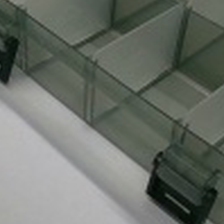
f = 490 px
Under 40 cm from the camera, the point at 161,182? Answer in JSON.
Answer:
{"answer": true}
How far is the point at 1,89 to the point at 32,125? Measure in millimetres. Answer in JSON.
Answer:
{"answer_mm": 30}
